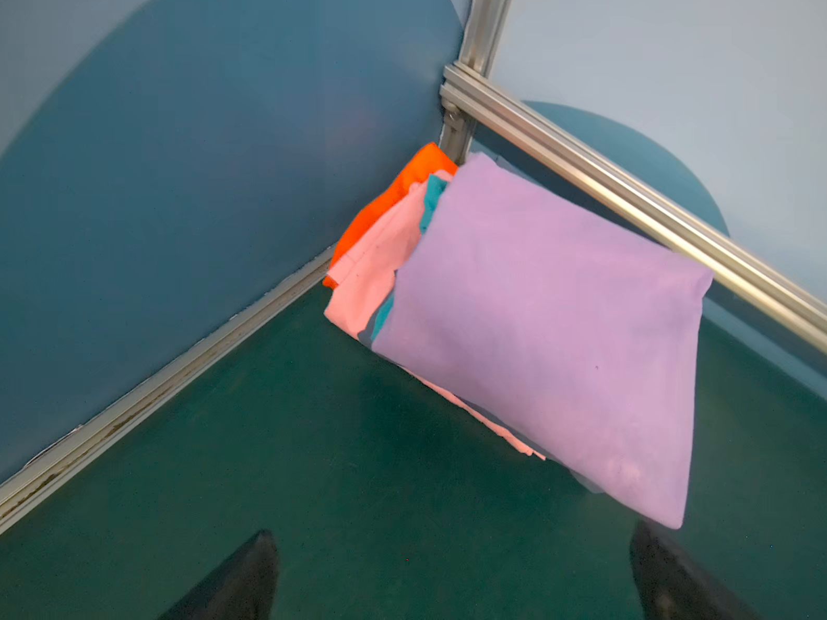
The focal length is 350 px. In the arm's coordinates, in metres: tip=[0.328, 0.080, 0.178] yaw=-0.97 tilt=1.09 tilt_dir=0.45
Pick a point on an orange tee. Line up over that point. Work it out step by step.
Orange tee: pixel (405, 180)
Going straight down, the gripper lands at: (379, 549)
Error right in the picture ~ -0.015 m (measured in the arm's xy plane; from this camera angle, the point appears right of the landing spot)
Error up in the picture ~ 0.271 m
Picture right, in the arm's axes = (cos(yaw), sin(yaw)) = (cos(-0.97), sin(-0.97)) = (0.565, -0.825)
Picture up, in the arm's axes = (-sin(yaw), cos(yaw)) = (0.825, 0.565)
Move = error right * picture right + error up * picture up = -0.015 * (0.565, -0.825) + 0.271 * (0.825, 0.565) = (0.215, 0.165) m
New position = tip + move = (0.328, 0.080) + (0.215, 0.165) = (0.543, 0.245) m
Length of the move = sqrt(0.215**2 + 0.165**2) = 0.271 m
Lined up before moving (within 0.02 m)? 0.271 >= 0.02, so no
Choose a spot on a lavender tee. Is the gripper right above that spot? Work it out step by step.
Lavender tee: pixel (543, 342)
Going straight down, the gripper lands at: (379, 549)
Error right in the picture ~ 0.075 m
Error up in the picture ~ 0.095 m
Picture right, in the arm's axes = (cos(yaw), sin(yaw)) = (cos(-0.97), sin(-0.97)) = (0.565, -0.825)
Picture up, in the arm's axes = (-sin(yaw), cos(yaw)) = (0.825, 0.565)
Move = error right * picture right + error up * picture up = 0.075 * (0.565, -0.825) + 0.095 * (0.825, 0.565) = (0.121, -0.008) m
New position = tip + move = (0.328, 0.080) + (0.121, -0.008) = (0.449, 0.072) m
Length of the move = sqrt(0.121**2 + (-0.008)**2) = 0.121 m
Lined up (within 0.02 m)? 0.121 >= 0.02, so no
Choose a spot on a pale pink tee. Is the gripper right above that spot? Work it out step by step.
Pale pink tee: pixel (376, 266)
Going straight down, the gripper lands at: (379, 549)
Error right in the picture ~ -0.028 m
Error up in the picture ~ 0.177 m
Picture right, in the arm's axes = (cos(yaw), sin(yaw)) = (cos(-0.97), sin(-0.97)) = (0.565, -0.825)
Picture up, in the arm's axes = (-sin(yaw), cos(yaw)) = (0.825, 0.565)
Move = error right * picture right + error up * picture up = -0.028 * (0.565, -0.825) + 0.177 * (0.825, 0.565) = (0.130, 0.123) m
New position = tip + move = (0.328, 0.080) + (0.130, 0.123) = (0.458, 0.203) m
Length of the move = sqrt(0.130**2 + 0.123**2) = 0.179 m
Lined up (within 0.02 m)? 0.179 >= 0.02, so no
